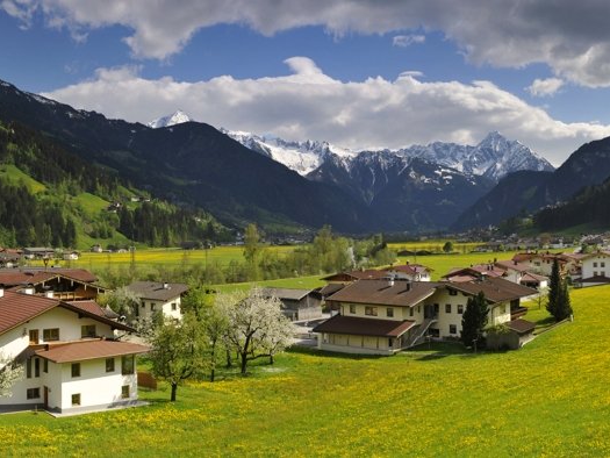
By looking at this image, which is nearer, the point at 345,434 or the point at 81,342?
the point at 345,434

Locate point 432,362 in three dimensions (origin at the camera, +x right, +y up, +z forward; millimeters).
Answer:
(13767, -14318, 66538)

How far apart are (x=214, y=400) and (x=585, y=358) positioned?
3169 cm

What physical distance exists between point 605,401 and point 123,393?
3493cm

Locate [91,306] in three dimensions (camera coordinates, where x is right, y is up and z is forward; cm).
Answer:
(-2135, -776, 6463)

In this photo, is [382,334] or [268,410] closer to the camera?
[268,410]

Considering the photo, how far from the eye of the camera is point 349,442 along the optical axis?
37.4 metres

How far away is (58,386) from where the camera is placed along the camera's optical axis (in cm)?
4665

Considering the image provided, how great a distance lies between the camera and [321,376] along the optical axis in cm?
6314

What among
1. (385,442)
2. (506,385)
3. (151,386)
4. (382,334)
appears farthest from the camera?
(382,334)

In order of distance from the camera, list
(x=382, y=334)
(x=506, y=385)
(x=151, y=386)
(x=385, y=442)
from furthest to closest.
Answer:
(x=382, y=334) → (x=151, y=386) → (x=506, y=385) → (x=385, y=442)

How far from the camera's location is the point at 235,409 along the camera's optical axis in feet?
161

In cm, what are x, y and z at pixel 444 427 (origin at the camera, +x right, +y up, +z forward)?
(855, -1214, 3784)

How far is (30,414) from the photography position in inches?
1794

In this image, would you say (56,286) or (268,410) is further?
(56,286)

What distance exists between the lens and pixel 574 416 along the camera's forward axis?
34.8 meters

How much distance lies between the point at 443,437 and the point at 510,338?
3679 centimetres

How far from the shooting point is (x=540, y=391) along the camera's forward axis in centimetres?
4256

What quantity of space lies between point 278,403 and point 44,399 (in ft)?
57.6

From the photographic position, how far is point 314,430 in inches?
1630

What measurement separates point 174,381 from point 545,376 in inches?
1153

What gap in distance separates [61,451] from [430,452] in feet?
69.7

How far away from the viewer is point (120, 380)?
49.6 meters
